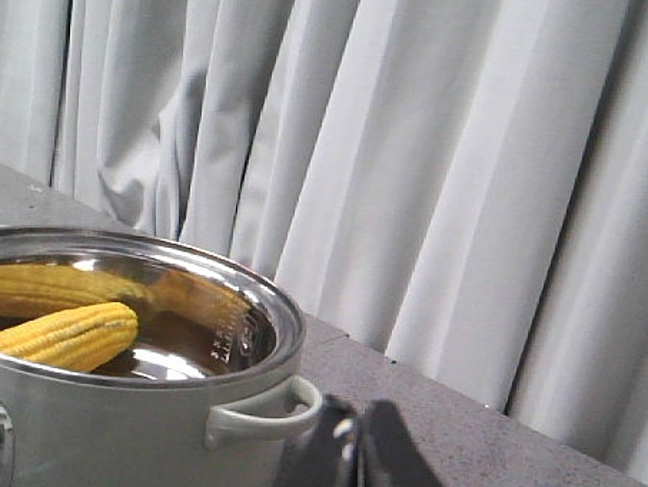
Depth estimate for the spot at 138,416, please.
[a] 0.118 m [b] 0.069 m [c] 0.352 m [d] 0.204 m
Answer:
[c]
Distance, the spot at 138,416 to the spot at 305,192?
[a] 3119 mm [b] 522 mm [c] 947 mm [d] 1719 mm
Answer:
[b]
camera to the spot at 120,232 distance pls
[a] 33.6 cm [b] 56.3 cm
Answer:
[b]
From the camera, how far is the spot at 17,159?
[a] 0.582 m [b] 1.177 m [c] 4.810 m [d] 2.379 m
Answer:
[b]
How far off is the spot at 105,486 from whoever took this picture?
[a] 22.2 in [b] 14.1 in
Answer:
[b]
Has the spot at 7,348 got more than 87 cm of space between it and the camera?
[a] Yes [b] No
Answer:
[b]
